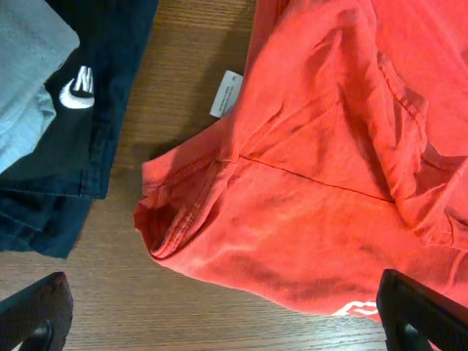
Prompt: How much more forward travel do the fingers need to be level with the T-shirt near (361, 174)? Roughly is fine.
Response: 5 in ahead.

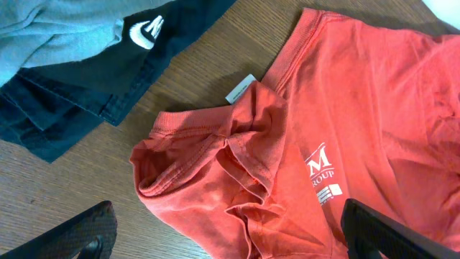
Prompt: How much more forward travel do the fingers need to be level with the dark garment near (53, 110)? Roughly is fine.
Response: 3 in ahead.

